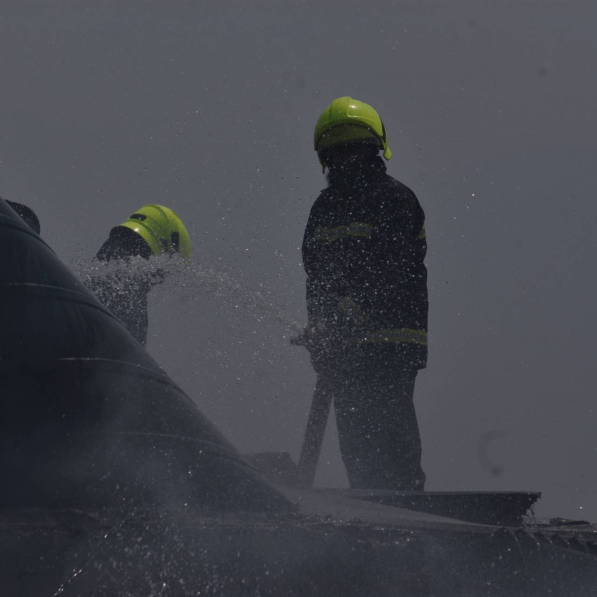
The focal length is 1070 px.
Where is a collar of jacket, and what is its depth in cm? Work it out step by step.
Pixel: (357, 174)
Edge pixels: (328, 181), (385, 168)
Apparent size = √((385 − 328)² + (181 − 168)²) = 58 px
Physical size ≈ 25.6 cm
Distance = focal length × physical size ÷ apparent size = 1070 × 25.6 ÷ 58 = 472.3 cm
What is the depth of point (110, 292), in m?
5.49
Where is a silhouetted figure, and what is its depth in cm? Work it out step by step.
Pixel: (368, 297)
Edge pixels: (347, 97), (386, 488)
Apparent size = √((386 − 347)² + (488 − 97)²) = 393 px
Physical size ≈ 167.6 cm
Distance = focal length × physical size ÷ apparent size = 1070 × 167.6 ÷ 393 = 456.3 cm
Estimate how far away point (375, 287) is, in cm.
455.3
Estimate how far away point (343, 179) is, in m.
4.67
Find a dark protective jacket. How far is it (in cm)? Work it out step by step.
Pixel: (369, 264)
Edge pixels: (354, 172), (405, 362)
Apparent size = √((405 − 354)² + (362 − 172)²) = 197 px
Physical size ≈ 83.5 cm
Distance = focal length × physical size ÷ apparent size = 1070 × 83.5 ÷ 197 = 453.5 cm
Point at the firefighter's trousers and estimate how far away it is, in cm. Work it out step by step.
Pixel: (377, 424)
Edge pixels: (363, 360), (392, 489)
Apparent size = √((392 − 363)² + (489 − 360)²) = 132 px
Physical size ≈ 56.1 cm
Distance = focal length × physical size ÷ apparent size = 1070 × 56.1 ÷ 132 = 454.8 cm
